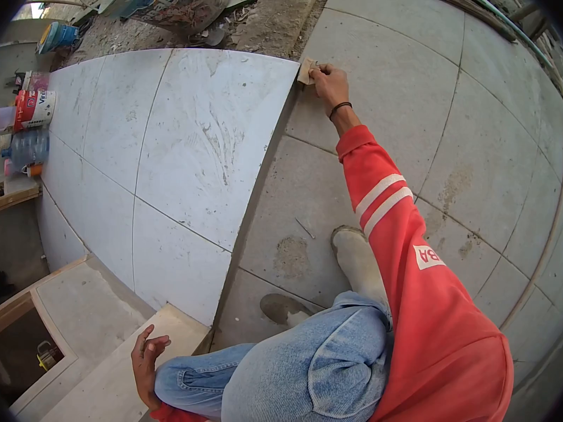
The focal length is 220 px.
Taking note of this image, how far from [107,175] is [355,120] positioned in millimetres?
904

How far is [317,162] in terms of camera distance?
0.501 m

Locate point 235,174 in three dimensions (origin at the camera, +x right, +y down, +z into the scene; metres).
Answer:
(-0.109, -0.087, 0.502)

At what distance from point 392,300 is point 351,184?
19.7cm

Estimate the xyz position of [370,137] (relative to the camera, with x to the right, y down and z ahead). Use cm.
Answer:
(15.3, -12.7, 33.7)

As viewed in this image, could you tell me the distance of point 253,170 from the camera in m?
0.486

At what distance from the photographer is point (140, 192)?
0.616m

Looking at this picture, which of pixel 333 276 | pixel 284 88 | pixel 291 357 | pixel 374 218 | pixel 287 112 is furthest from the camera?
pixel 333 276

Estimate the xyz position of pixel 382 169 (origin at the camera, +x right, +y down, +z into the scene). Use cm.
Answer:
(16.3, -6.7, 31.9)

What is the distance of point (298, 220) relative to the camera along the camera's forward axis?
21.41 inches

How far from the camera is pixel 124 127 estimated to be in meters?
0.576

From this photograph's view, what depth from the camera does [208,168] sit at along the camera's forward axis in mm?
519

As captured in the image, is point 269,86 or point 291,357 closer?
point 291,357

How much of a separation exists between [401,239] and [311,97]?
378 mm

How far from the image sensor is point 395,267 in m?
0.249

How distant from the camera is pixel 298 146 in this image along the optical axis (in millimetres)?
503

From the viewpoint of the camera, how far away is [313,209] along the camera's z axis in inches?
20.83

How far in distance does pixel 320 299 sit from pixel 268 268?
0.181 m

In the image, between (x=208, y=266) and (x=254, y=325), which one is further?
(x=254, y=325)

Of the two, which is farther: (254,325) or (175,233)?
(254,325)

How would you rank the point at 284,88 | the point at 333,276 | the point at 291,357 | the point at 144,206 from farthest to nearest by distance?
the point at 144,206
the point at 333,276
the point at 284,88
the point at 291,357

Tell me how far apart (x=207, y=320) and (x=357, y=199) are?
0.646 meters

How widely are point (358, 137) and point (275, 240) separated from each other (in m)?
0.347
